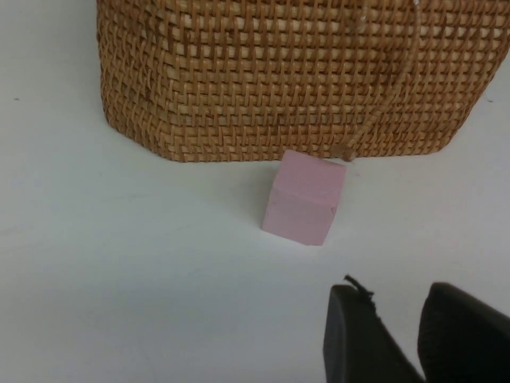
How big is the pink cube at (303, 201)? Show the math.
Actual span ≈ 4.7 cm
Edges: (292, 240), (316, 158)
Span in the image = sqrt((316 - 292)^2 + (240 - 158)^2) = 85 px
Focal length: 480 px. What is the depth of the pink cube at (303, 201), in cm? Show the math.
Depth = focal length * actual span / span in the image = 480 * 4.7 / 85 = 26.5 cm
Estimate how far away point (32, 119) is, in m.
0.319
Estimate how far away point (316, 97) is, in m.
0.278
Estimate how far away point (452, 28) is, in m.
0.261
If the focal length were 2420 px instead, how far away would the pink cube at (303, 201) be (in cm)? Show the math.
Depth = focal length * actual span / span in the image = 2420 * 4.7 / 85 = 133.8 cm
